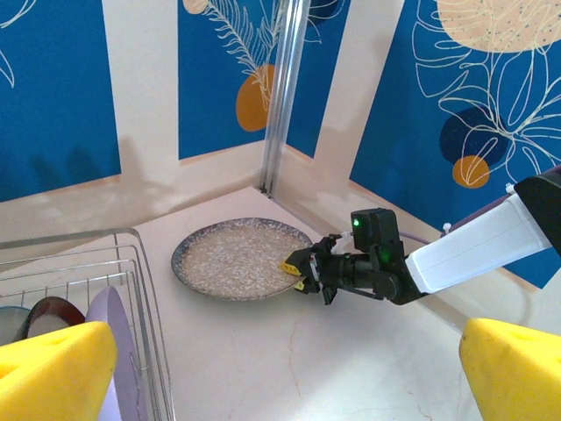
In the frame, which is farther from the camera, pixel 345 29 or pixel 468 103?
pixel 345 29

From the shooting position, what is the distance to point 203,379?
19.29 inches

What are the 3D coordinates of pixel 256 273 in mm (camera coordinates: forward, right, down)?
(640, -46, 117)

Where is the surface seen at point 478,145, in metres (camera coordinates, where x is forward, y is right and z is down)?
(0.587, 0.339, -0.111)

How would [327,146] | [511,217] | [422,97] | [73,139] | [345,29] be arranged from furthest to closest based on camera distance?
1. [327,146]
2. [345,29]
3. [422,97]
4. [73,139]
5. [511,217]

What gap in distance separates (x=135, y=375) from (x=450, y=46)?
65.9 centimetres

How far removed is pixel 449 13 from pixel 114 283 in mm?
722

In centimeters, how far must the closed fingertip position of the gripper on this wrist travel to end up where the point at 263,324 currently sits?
51.7

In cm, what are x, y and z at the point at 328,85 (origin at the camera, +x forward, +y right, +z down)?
(76.3, 10.5, -27.6)

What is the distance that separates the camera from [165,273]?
64.1 cm

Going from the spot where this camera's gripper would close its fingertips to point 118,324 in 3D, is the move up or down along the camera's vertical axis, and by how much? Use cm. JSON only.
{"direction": "down", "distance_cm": 8.6}

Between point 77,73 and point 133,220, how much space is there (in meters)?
0.318

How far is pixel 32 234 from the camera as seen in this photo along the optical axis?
1.979 ft

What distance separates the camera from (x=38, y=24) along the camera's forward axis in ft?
1.528

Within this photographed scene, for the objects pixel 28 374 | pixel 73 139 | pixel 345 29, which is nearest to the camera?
pixel 28 374

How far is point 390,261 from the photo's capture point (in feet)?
1.606

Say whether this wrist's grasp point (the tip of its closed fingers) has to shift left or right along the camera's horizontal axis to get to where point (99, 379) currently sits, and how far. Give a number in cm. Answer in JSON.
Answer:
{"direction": "left", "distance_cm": 4.8}

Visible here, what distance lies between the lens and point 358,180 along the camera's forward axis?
786 millimetres

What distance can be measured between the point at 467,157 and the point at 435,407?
41.2 cm

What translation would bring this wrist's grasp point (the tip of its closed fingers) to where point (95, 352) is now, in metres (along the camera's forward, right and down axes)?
(-0.007, -0.048, 0.001)

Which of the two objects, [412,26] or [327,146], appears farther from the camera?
[327,146]

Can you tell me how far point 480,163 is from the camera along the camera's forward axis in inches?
23.37

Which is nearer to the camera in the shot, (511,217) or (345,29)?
(511,217)

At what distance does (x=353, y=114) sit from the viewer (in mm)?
742

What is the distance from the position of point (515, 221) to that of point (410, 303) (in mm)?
402

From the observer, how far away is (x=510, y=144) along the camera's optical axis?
0.554 metres

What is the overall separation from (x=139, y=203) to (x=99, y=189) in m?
0.096
